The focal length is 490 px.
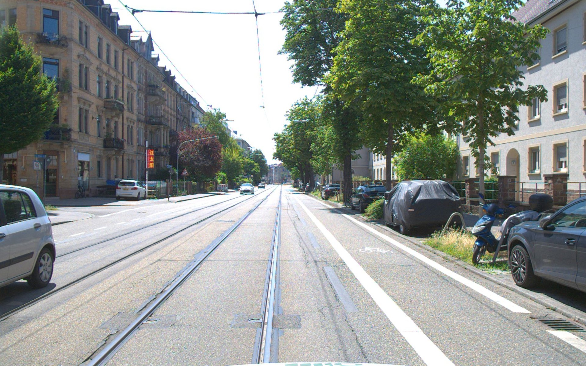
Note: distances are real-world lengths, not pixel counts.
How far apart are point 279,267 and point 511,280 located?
4.12 m

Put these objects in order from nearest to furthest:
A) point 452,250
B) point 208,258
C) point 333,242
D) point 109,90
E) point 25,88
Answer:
1. point 208,258
2. point 452,250
3. point 333,242
4. point 25,88
5. point 109,90

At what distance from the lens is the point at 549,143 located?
2731 centimetres

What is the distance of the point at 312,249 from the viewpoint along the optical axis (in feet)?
38.2

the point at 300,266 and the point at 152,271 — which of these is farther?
the point at 300,266

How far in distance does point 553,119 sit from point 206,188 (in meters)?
53.8

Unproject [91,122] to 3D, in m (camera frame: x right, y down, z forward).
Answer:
(-18.47, -4.93, 44.10)

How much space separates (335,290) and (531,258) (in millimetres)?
3174

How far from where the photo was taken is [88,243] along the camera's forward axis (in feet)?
40.7

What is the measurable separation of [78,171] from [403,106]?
31.1 metres

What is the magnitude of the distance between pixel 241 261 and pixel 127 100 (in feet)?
161

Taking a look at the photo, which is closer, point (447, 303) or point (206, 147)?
point (447, 303)

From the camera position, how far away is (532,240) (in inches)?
301

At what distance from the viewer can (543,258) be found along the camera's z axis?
288 inches

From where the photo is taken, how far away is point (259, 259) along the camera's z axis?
10.0 m

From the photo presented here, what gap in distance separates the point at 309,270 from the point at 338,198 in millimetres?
31120

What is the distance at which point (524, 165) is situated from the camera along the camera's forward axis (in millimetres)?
30133

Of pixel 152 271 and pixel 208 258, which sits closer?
pixel 152 271

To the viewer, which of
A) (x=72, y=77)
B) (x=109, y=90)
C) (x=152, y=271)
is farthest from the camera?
(x=109, y=90)

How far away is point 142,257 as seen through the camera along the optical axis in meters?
10.1

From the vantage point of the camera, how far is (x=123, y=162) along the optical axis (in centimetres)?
5334

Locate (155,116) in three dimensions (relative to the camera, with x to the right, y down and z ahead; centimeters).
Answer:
(-1925, -829, 6677)

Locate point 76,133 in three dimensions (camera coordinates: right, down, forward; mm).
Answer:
(-18380, -3656, 40862)
